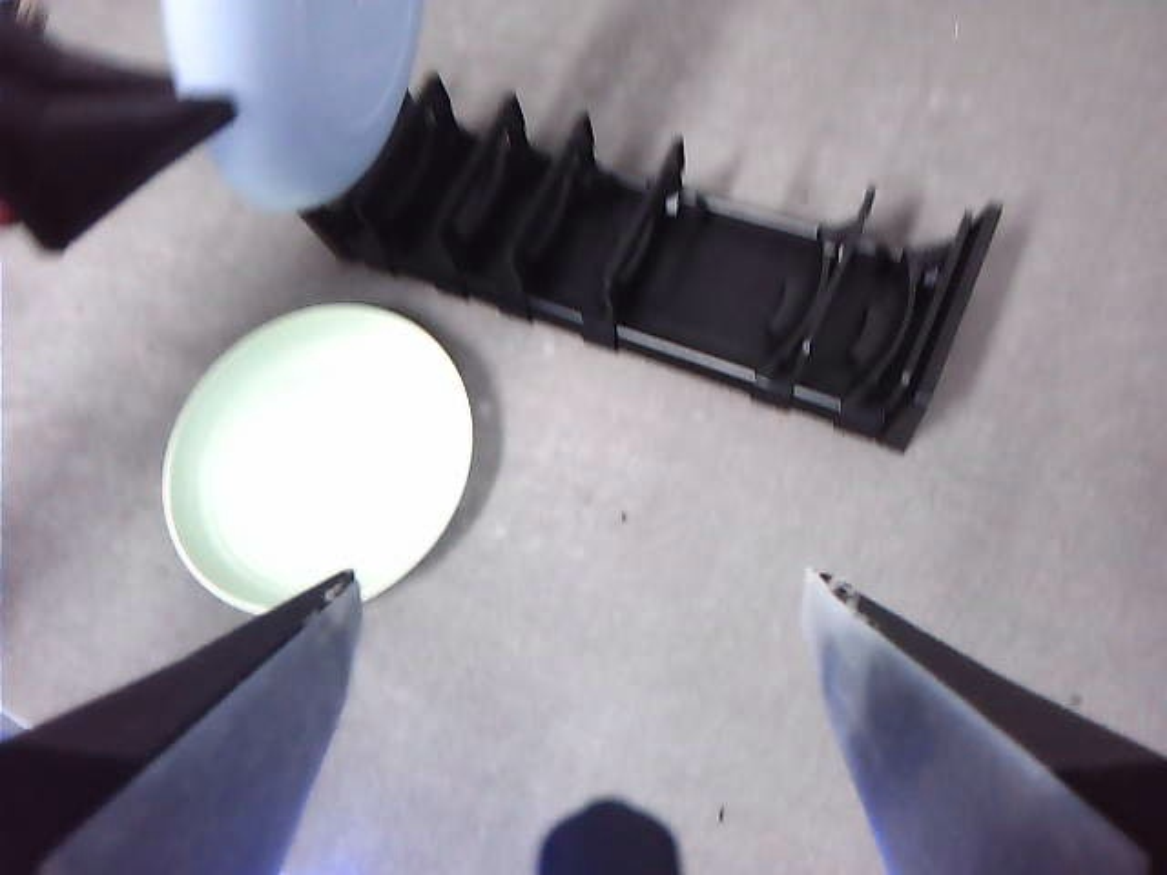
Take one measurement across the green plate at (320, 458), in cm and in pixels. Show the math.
Actual size ≈ 19.3 cm
Opposite edges: (163, 474), (472, 437)
Size in pixels = sqrt((472 - 163)^2 + (474 - 437)^2) = 311 px
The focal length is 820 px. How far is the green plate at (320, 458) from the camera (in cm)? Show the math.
Distance = focal length * actual size / size in pixels = 820 * 19.3 / 311 = 50.9 cm
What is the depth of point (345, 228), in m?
0.547
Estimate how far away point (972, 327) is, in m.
0.484
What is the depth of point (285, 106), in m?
0.355
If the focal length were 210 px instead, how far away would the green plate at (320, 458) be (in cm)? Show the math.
Distance = focal length * actual size / size in pixels = 210 * 19.3 / 311 = 13.0 cm
